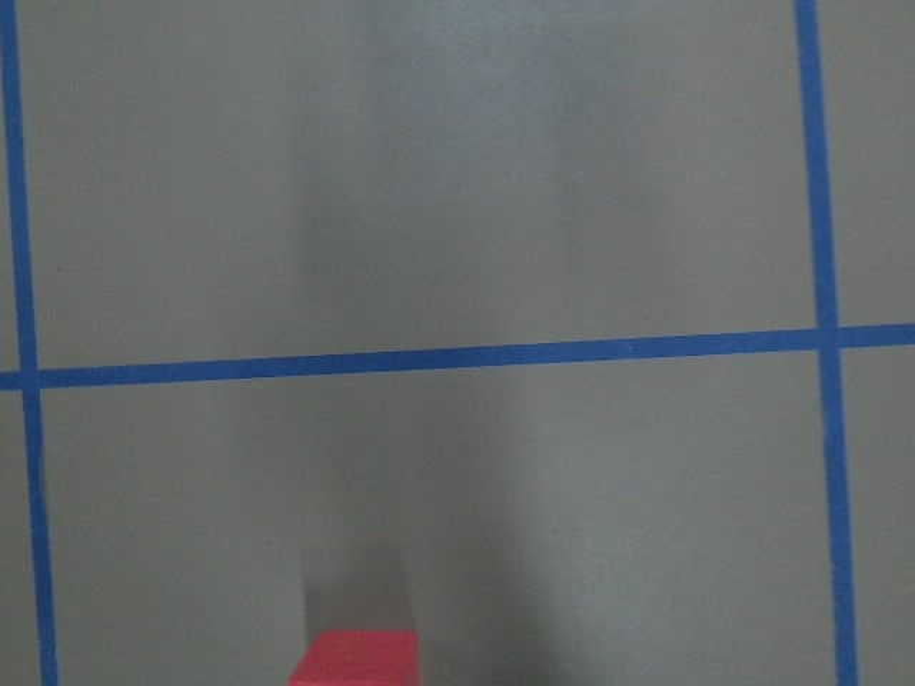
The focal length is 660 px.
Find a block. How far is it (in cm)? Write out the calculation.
Location: (340, 658)
Edges: (303, 658), (416, 658)
Apparent size = 416 - 303 = 113 px
True size ≈ 5.3 cm
Distance from the camera = focal length * true size / apparent size = 660 * 5.3 / 113 = 31.0 cm
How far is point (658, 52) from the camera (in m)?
0.320
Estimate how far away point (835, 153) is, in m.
0.315
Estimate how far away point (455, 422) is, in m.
0.332
